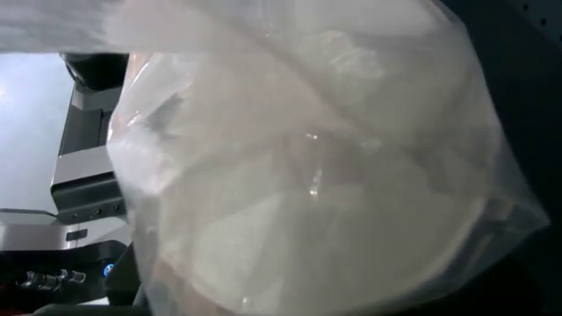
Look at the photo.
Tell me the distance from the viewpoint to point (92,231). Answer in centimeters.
Approximately 44.0 cm.
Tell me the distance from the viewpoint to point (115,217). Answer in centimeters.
Approximately 44.9 cm.
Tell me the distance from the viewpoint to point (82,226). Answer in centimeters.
Approximately 45.4 cm.
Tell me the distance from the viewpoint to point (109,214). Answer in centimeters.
Approximately 45.2 cm.
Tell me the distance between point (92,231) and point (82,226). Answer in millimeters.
I'd say 29 mm.
